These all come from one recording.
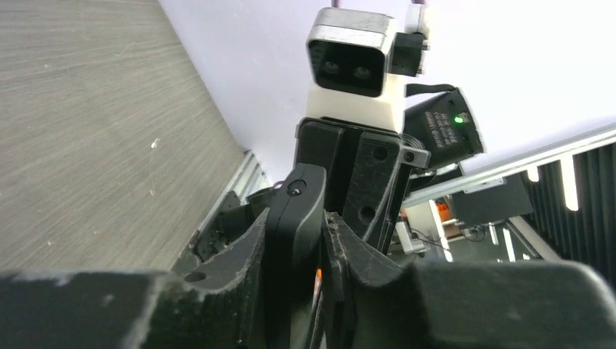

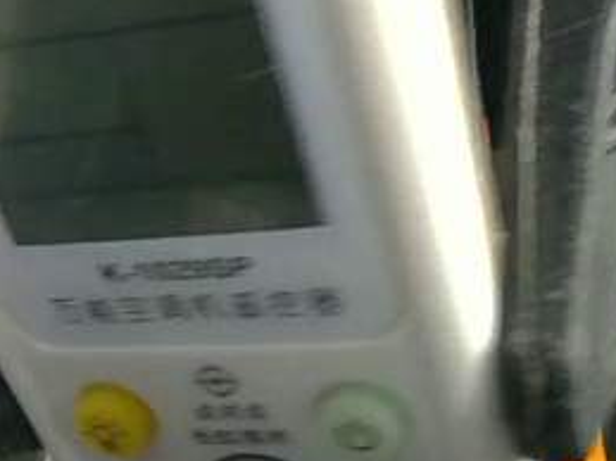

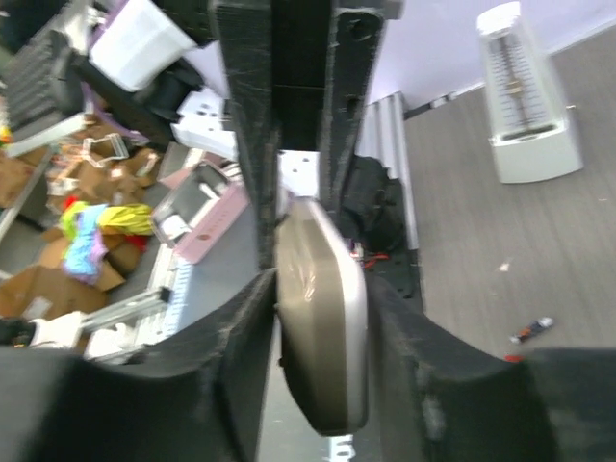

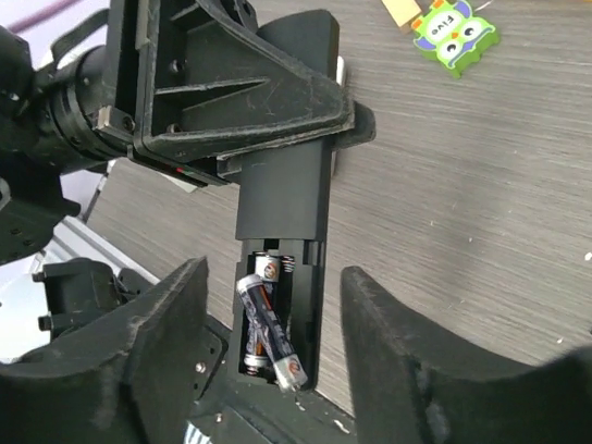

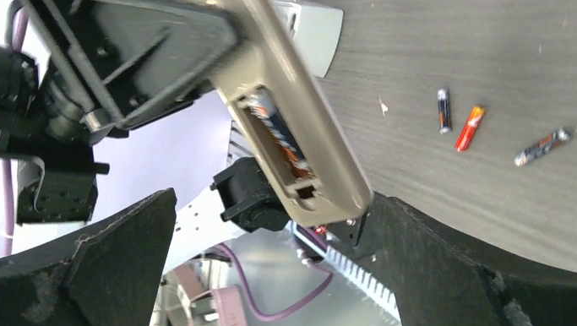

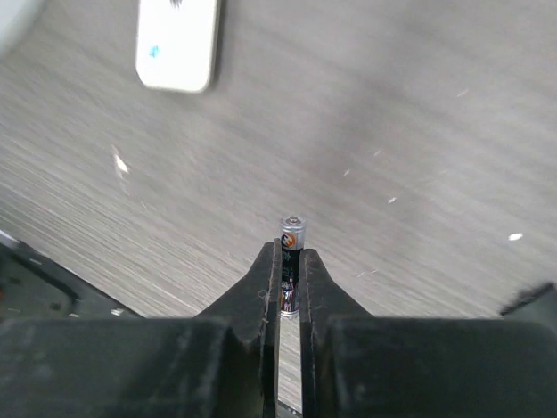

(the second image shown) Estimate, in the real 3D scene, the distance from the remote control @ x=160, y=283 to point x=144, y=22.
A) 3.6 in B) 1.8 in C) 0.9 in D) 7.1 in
C
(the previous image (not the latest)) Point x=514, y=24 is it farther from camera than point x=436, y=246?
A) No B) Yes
B
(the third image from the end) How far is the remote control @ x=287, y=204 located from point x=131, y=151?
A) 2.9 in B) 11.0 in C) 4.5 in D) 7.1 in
A
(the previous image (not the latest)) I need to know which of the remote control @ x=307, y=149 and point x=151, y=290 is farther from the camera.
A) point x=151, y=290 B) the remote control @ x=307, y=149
B
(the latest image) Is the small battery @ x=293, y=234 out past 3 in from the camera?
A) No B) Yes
B
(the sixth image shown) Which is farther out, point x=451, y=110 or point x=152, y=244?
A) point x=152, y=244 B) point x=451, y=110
A
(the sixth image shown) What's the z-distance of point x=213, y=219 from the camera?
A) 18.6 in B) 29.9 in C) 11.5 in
C
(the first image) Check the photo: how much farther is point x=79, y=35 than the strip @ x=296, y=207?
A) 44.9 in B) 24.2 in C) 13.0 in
C
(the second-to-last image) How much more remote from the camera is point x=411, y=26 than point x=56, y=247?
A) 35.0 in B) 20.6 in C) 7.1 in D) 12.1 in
D
